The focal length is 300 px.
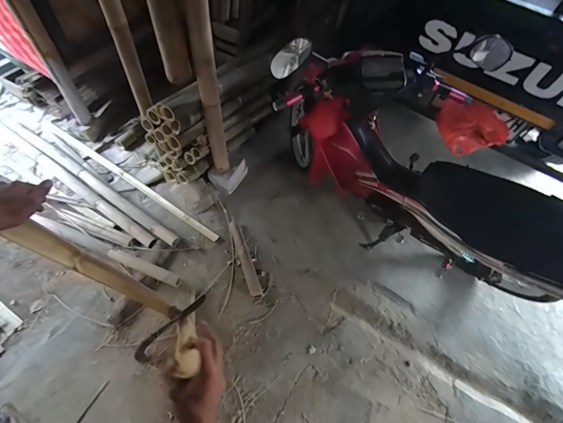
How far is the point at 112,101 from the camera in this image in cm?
195.9

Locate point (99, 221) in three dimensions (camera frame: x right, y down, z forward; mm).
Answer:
(-1061, 58, 1791)

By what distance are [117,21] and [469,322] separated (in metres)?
2.064

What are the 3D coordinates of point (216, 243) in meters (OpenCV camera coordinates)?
(-0.344, 0.169, 1.628)

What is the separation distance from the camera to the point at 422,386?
4.581ft

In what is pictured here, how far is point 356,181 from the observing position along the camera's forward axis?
1.479 m

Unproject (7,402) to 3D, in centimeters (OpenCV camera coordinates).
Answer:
(-110.5, 76.7, 125.3)

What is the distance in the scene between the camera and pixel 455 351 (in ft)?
4.887

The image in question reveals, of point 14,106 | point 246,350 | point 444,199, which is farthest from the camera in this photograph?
point 14,106

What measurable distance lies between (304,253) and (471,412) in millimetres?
1008

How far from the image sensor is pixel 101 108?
6.506ft

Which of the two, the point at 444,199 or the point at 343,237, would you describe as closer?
the point at 444,199

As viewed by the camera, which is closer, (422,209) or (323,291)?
(422,209)

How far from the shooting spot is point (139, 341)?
55.07 inches

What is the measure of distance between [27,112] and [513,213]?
2902mm

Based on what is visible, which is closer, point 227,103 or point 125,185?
point 227,103

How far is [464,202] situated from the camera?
1.252 metres

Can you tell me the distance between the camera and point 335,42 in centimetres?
206.7

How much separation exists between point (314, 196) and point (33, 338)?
1499mm

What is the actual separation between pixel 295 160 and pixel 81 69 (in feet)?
4.399

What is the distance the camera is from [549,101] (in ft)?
4.328

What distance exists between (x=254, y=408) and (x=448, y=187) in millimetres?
1231

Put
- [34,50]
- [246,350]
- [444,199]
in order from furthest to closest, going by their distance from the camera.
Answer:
1. [34,50]
2. [246,350]
3. [444,199]
